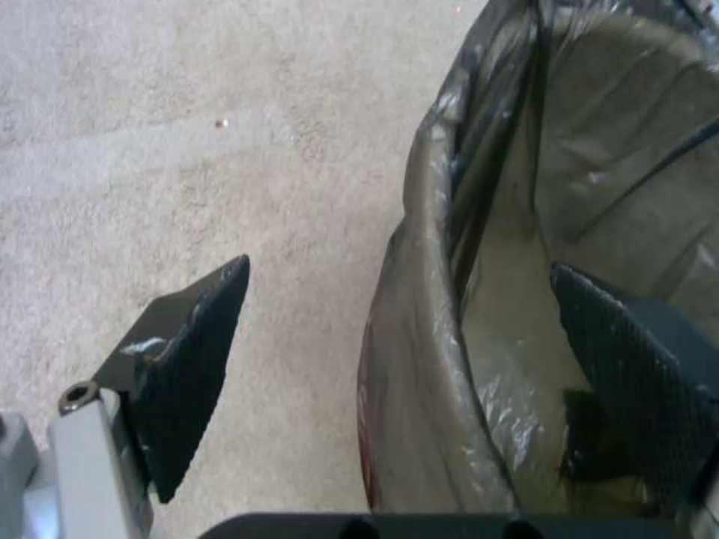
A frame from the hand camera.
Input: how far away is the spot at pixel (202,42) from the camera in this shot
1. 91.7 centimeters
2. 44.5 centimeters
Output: 2.
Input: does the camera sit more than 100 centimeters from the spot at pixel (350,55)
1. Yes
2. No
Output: 2.
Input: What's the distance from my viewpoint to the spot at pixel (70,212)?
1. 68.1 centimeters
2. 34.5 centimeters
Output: 2.
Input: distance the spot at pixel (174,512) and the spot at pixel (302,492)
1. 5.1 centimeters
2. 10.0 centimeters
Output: 2.
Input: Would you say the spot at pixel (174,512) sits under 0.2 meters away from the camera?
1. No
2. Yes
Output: 1.
